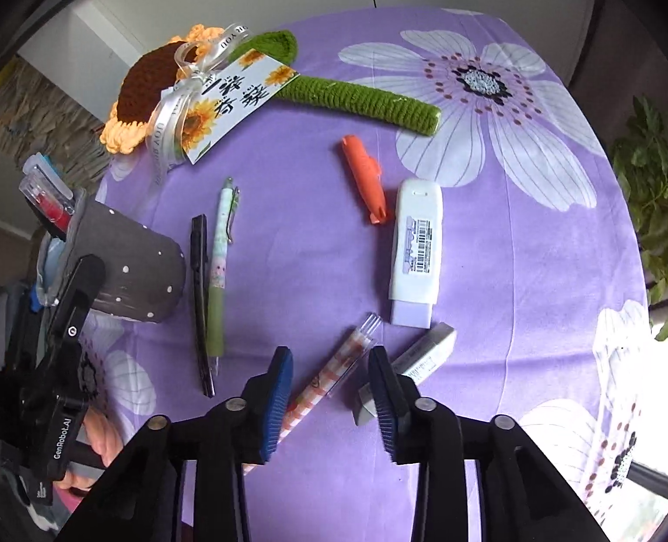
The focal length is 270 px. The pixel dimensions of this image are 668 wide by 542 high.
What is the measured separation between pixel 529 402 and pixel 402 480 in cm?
8.0

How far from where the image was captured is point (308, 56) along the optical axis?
0.700ft

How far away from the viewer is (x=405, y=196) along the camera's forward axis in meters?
0.129

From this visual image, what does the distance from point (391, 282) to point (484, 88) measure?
0.616ft

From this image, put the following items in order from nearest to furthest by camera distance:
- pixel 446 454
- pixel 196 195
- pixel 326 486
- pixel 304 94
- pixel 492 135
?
pixel 446 454 → pixel 326 486 → pixel 492 135 → pixel 304 94 → pixel 196 195

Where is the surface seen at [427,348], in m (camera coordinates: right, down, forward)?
(0.043, 0.035, 0.115)

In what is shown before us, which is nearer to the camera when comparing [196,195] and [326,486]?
[326,486]

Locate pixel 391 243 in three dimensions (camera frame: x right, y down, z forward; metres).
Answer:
(0.031, -0.015, 0.144)

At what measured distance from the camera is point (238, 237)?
16.9cm

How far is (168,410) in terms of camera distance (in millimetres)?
149

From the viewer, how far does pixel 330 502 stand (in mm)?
112

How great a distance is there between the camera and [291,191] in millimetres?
168

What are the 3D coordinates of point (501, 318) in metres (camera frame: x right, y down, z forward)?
(0.087, 0.024, 0.119)

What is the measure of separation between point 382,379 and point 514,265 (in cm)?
9.8

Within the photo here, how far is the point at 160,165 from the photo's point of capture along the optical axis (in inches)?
7.31

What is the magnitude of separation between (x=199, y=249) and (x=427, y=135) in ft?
0.562

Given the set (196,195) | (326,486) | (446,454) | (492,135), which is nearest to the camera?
(446,454)

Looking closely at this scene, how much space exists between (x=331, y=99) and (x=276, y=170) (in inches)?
2.57

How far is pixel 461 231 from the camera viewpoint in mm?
136

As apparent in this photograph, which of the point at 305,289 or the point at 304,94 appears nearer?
the point at 305,289

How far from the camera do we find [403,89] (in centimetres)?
17.3

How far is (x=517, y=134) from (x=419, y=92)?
0.265 ft

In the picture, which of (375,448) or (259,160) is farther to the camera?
(259,160)
